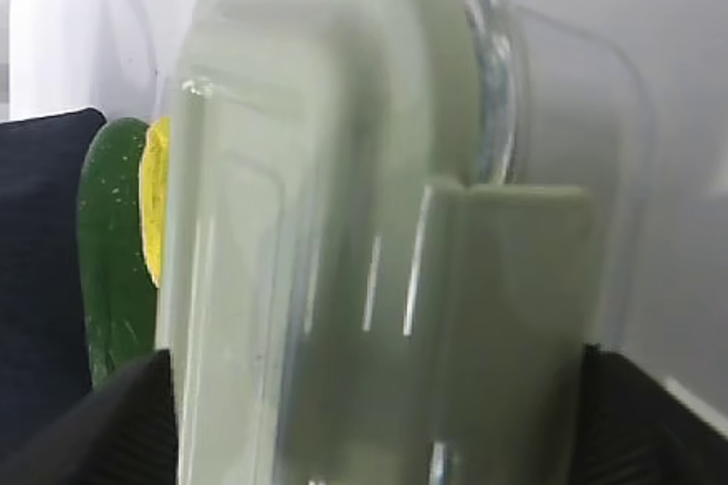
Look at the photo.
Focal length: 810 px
[request] To center the gripper's aim on the box at 341,330, which vertical direction in the camera picture?
[reply] Head up to aim at the box at 341,330.
[request] What's the sideways correction so the jaws line up with the box at 341,330?
[reply] 0.4 cm left, more or less.
